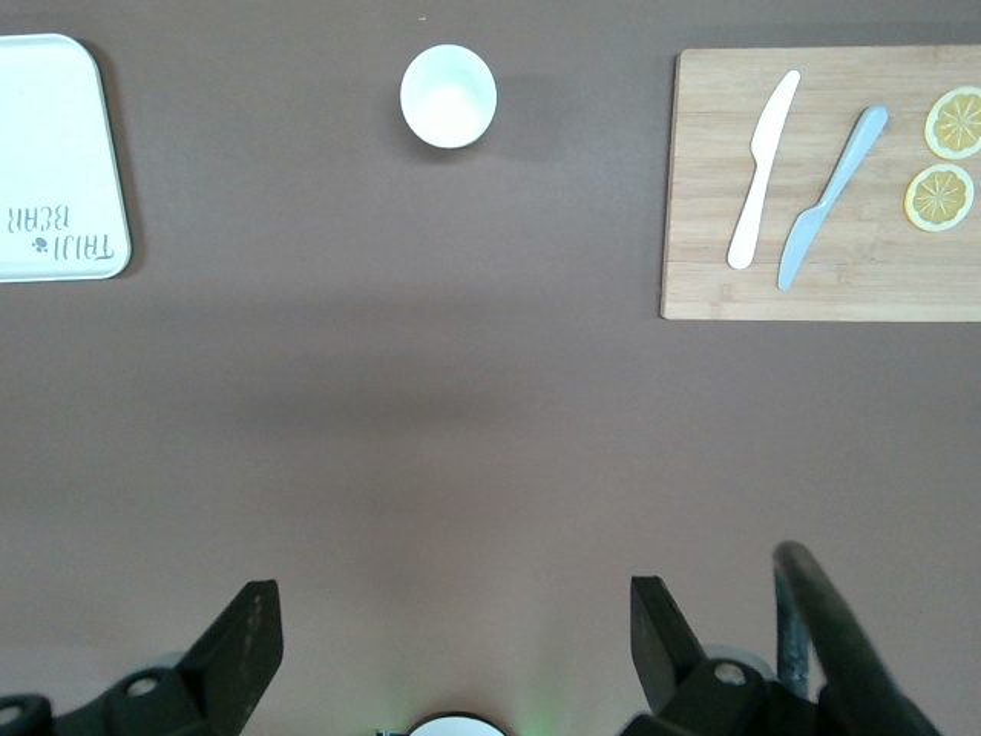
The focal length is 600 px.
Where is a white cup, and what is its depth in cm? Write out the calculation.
Position in the image: (448, 92)
Edge pixels: (448, 45), (448, 147)
Apparent size = 147 - 45 = 102 px
True size ~ 7.7 cm
Distance = focal length * true size / apparent size = 600 * 7.7 / 102 = 45.3 cm
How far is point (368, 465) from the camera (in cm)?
63.1
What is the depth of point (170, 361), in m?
0.61
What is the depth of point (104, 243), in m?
0.58
